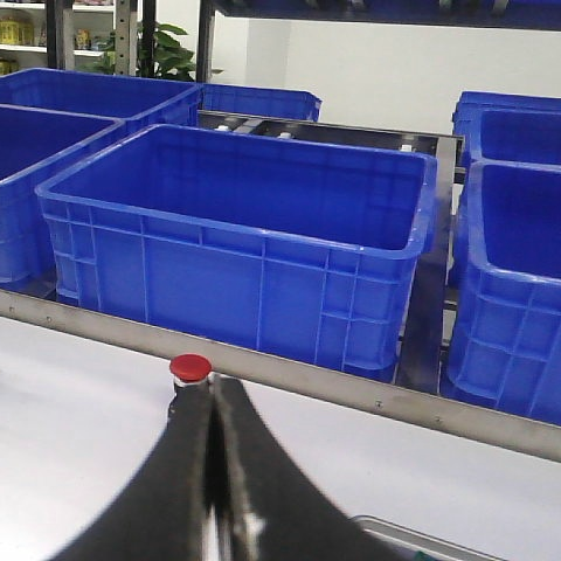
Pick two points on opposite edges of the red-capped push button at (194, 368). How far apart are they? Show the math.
Actual size ≈ 3.7 cm
Endpoints: (170, 368), (210, 368)
Size in pixels = 210 - 170 = 40 px
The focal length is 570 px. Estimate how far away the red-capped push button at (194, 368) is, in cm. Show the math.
Depth = focal length · actual size / size in pixels = 570 · 3.7 / 40 = 52.7 cm
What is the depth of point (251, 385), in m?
0.64
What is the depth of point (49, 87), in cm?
132.6
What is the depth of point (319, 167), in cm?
83.6
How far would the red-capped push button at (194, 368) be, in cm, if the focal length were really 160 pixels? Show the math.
Depth = focal length · actual size / size in pixels = 160 · 3.7 / 40 = 14.8 cm
